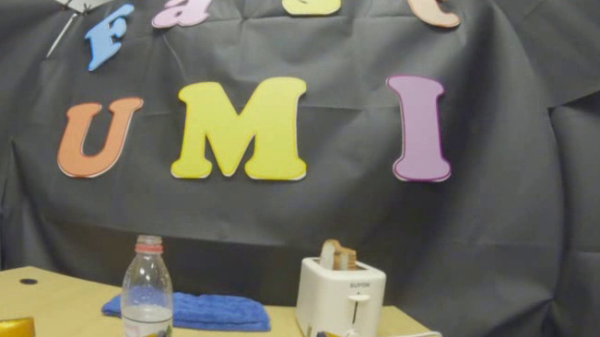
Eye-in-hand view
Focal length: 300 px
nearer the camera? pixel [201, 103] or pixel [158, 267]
pixel [158, 267]
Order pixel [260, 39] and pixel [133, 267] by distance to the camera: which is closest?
pixel [133, 267]
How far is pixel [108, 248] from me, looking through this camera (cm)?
about 70.4 cm
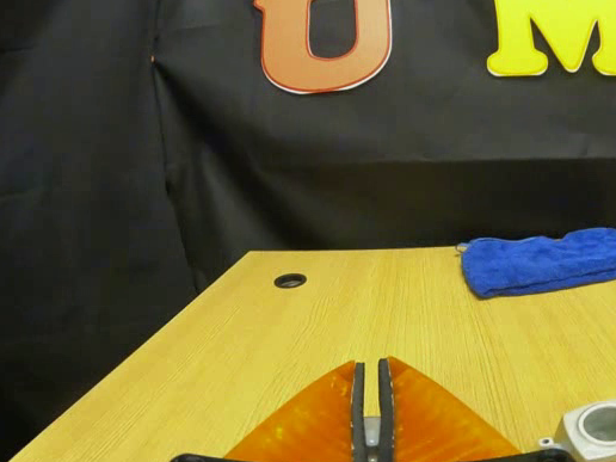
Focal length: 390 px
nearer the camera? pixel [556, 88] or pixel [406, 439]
pixel [406, 439]
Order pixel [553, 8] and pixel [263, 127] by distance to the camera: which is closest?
pixel [553, 8]
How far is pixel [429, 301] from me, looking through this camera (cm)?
about 51.2 cm
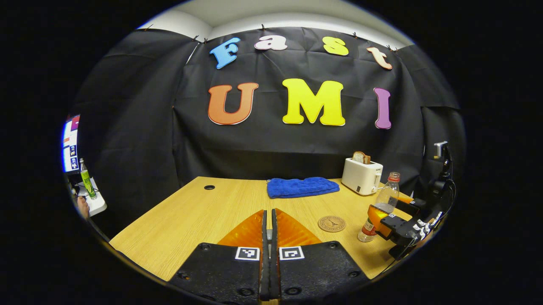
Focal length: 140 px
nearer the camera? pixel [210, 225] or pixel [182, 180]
pixel [210, 225]
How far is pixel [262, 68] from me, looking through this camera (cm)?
about 68.1 cm
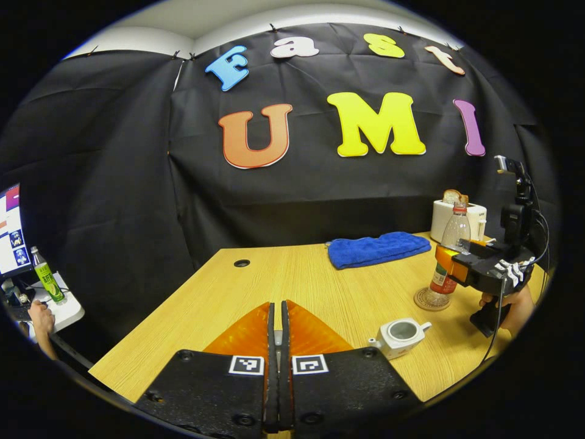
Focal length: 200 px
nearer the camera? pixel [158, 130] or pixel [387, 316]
pixel [387, 316]
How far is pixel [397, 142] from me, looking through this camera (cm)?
about 58.5 cm
